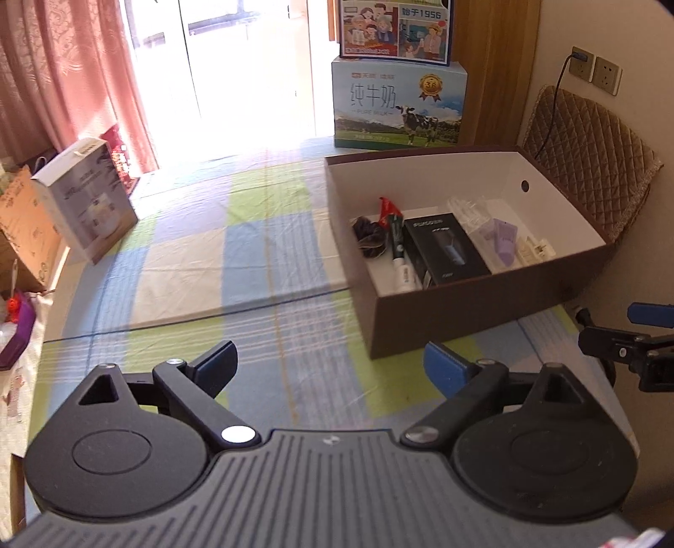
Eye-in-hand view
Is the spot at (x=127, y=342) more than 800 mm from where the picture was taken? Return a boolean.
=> false
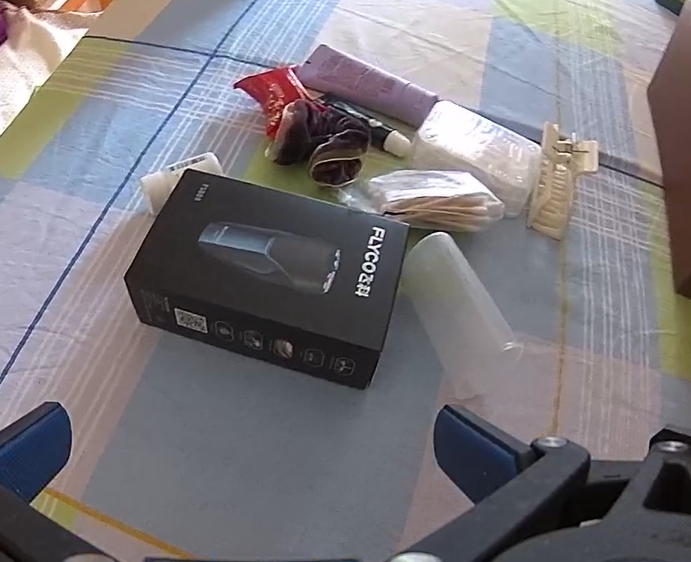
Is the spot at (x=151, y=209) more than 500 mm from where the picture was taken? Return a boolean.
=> false
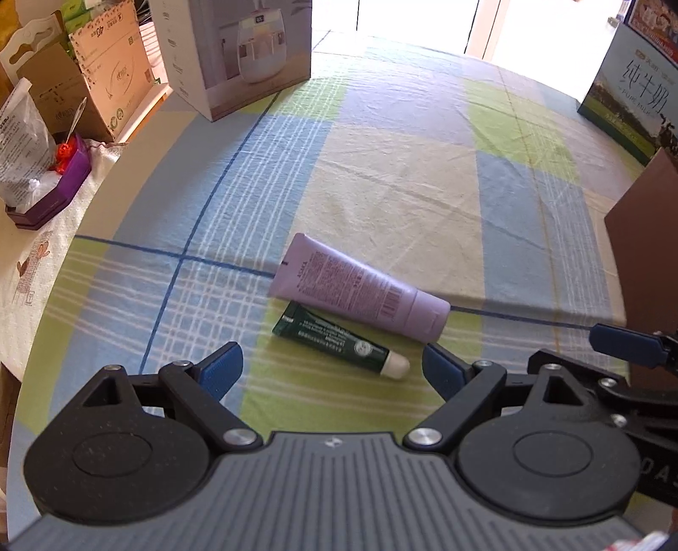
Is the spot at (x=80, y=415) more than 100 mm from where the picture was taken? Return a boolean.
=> false
